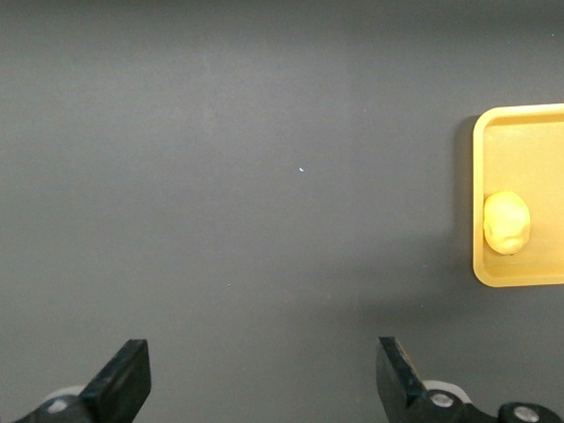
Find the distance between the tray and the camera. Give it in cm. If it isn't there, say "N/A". The camera is 57.3cm from the tray.
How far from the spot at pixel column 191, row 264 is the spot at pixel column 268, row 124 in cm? Somewhere around 25.2cm.
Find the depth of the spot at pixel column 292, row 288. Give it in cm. Roughly 61.9cm.
